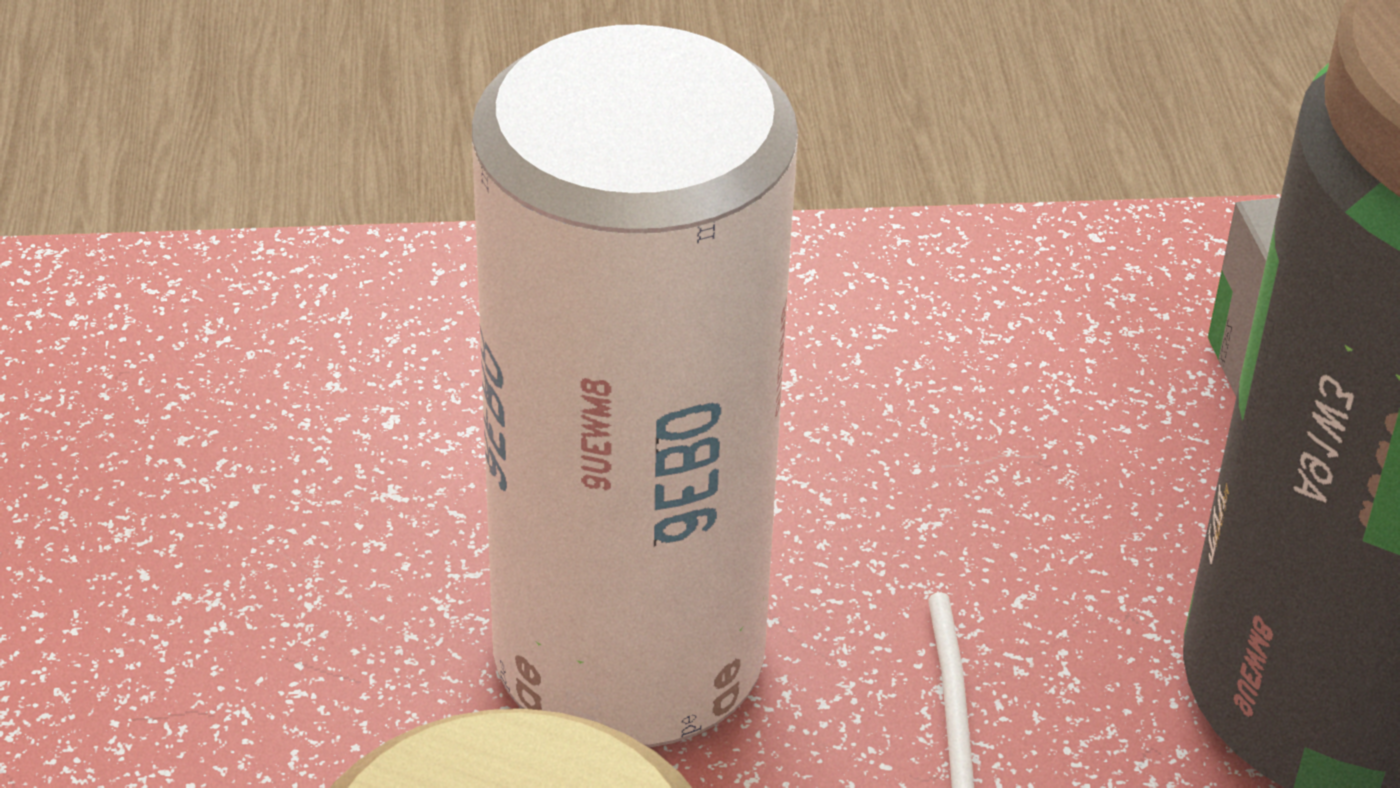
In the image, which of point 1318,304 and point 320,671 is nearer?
point 1318,304

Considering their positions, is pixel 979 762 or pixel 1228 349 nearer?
pixel 979 762

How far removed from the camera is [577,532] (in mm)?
464

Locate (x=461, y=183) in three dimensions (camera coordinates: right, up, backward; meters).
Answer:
(-0.191, 0.168, -2.137)

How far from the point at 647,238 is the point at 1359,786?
17.5 cm

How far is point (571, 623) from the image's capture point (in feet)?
1.576

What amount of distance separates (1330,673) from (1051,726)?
6.2 centimetres

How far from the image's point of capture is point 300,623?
52.8 centimetres

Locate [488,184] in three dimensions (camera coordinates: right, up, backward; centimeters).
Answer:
(-3.4, 3.3, -42.7)

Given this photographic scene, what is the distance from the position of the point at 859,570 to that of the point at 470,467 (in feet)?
0.280

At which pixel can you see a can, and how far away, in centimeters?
(632, 372), 43.6 centimeters

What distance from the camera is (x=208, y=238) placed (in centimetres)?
61.4

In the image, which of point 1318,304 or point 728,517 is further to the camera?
point 728,517

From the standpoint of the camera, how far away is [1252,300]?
56.6 centimetres

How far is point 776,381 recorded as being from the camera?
461 millimetres

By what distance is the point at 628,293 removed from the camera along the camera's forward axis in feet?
1.392

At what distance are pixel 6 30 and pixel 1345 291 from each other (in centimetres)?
199.6

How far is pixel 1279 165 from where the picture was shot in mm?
2181
